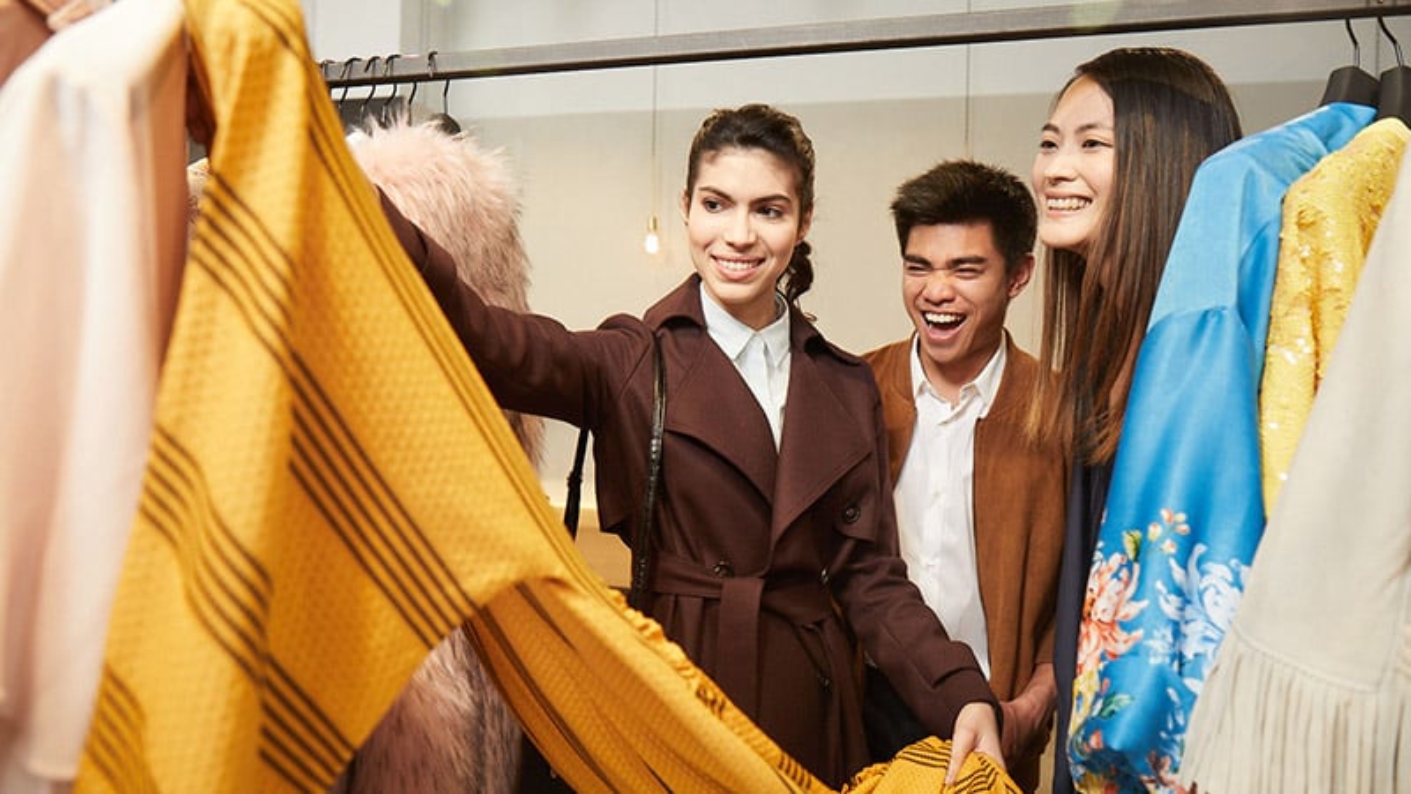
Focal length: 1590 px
Width-wise, the shirt collar at (x=976, y=387) comes in at 0.11 metres.
The range from the camera to the shirt collar at (x=976, y=387) is 1.99 metres.
Between the white collared shirt at (x=944, y=501) and the black hanger at (x=1351, y=80), the nearer to the camera turns out to be the black hanger.
